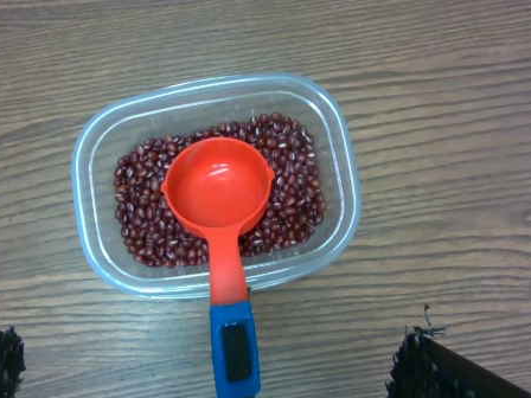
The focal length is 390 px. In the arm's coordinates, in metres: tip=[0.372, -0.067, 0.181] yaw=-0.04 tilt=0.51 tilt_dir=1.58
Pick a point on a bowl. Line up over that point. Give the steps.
Bowl: at (185, 108)
Spot straight below the gripper: (219, 295)
Gap right in the picture ≈ -0.020 m
Gap up in the picture ≈ 0.107 m
Picture right, in the arm's axes = (cos(yaw), sin(yaw)) = (cos(-0.04), sin(-0.04)) = (0.999, -0.040)
Picture up, in the arm's axes = (-sin(yaw), cos(yaw)) = (0.040, 0.999)
Move = gap right · picture right + gap up · picture up = -0.020 · (0.999, -0.040) + 0.107 · (0.040, 0.999) = (-0.016, 0.108) m
Target = tip + move = (0.372, -0.067) + (-0.016, 0.108) = (0.356, 0.041) m
Length of the move = √((-0.016)² + 0.108²) = 0.109 m
Lined up already (within 0.02 m)? 0.109 ≥ 0.02, so no
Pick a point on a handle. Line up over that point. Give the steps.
Handle: at (228, 271)
Spot straight below the gripper: (219, 295)
Gap right in the picture ≈ 0.005 m
Gap up in the picture ≈ 0.012 m
Picture right, in the arm's axes = (cos(yaw), sin(yaw)) = (cos(-0.04), sin(-0.04)) = (0.999, -0.040)
Picture up, in the arm's axes = (-sin(yaw), cos(yaw)) = (0.040, 0.999)
Move = gap right · picture right + gap up · picture up = 0.005 · (0.999, -0.040) + 0.012 · (0.040, 0.999) = (0.005, 0.012) m
Target = tip + move = (0.372, -0.067) + (0.005, 0.012) = (0.377, -0.055) m
Length of the move = √(0.005² + 0.012²) = 0.013 m
Lined up already (within 0.02 m)? 0.013 < 0.02, so yes
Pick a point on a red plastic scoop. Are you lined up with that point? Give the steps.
Red plastic scoop: at (219, 177)
Spot straight below the gripper: (219, 295)
Gap right in the picture ≈ -0.001 m
Gap up in the picture ≈ 0.071 m
Picture right, in the arm's axes = (cos(yaw), sin(yaw)) = (cos(-0.04), sin(-0.04)) = (0.999, -0.040)
Picture up, in the arm's axes = (-sin(yaw), cos(yaw)) = (0.040, 0.999)
Move = gap right · picture right + gap up · picture up = -0.001 · (0.999, -0.040) + 0.071 · (0.040, 0.999) = (0.002, 0.071) m
Target = tip + move = (0.372, -0.067) + (0.002, 0.071) = (0.374, 0.004) m
Length of the move = √(0.002² + 0.071²) = 0.071 m
Lined up (within 0.02 m)? 0.071 ≥ 0.02, so no
